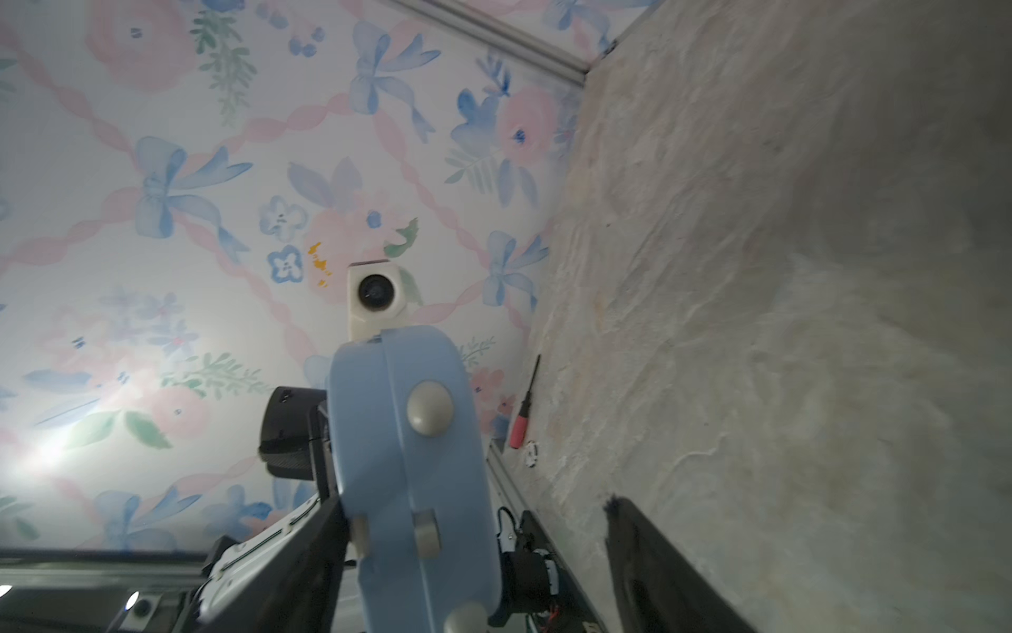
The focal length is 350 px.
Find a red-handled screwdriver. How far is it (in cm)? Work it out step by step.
Pixel: (518, 433)
Opposite edges: (514, 448), (540, 357)
Size in pixels = sqrt((540 - 514)^2 + (448 - 357)^2) = 95 px
Real size: about 16.1 cm
Distance = focal length * real size / size in pixels = 350 * 16.1 / 95 = 59.3 cm
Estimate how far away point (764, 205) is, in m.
0.300
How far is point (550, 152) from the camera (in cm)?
72.5
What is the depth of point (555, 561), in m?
0.463
